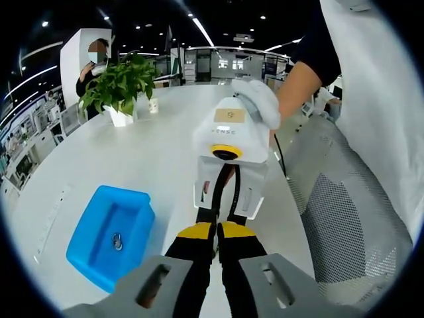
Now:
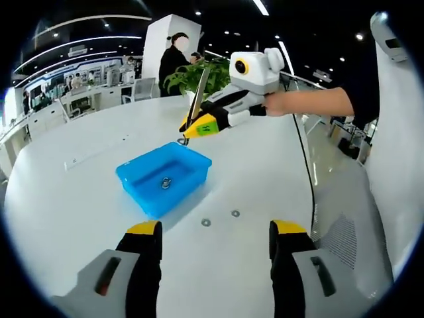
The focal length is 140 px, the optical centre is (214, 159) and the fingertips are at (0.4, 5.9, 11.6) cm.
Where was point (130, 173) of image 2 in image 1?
[80, 250]
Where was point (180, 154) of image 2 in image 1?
[114, 196]
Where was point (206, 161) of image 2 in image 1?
[143, 197]
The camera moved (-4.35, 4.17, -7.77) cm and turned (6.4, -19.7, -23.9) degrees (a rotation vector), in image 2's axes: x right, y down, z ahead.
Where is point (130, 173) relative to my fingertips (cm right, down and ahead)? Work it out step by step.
Match in image 1: (80, 250)
Lens distortion: too large to triangulate
Estimated depth ≈ 25.0 cm
Right of the camera ≈ -17.4 cm
Down from the camera ≈ 2.8 cm
Offset = (right, down, depth) − fingertips = (-17.4, 2.8, 25.0) − (0.4, 5.9, 11.6) = (-17.8, -3.1, 13.4) cm
If I closed now, would that point be between the fingertips? no
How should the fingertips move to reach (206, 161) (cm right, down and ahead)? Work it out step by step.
Match in image 1: (143, 197)
Lens distortion: noticeable, but triangulation still works here
Without the rotation = (143, 197) rotated by (-6.4, 19.7, 23.9) degrees = (183, 188)
Disparity in y = 188 − 161 = 27 px
Pixels from centre = 188 − 159 = 29 px
Depth = (focal length × move down − pixels from centre × move ahead) ÷ disparity = (140 × 4.17 − 29 × (-7.77)) ÷ 27 = (583.8 − (-225.33)) ÷ 27 = 809.13 ÷ 27 = 30.0 cm
Right of the camera = (x − centre x) × depth ÷ focal length = (206 − 214) × 30.0 ÷ 140 = -1.7 cm
Down from the camera = (y − centre y) × depth ÷ focal length = (161 − 159) × 30.0 ÷ 140 = 0.4 cm
Offset = (right, down, depth) − fingertips = (-1.7, 0.4, 30.0) − (0.4, 5.9, 11.6) = (-2.1, -5.5, 18.4) cm
If I closed now, would that point be between the fingertips? no
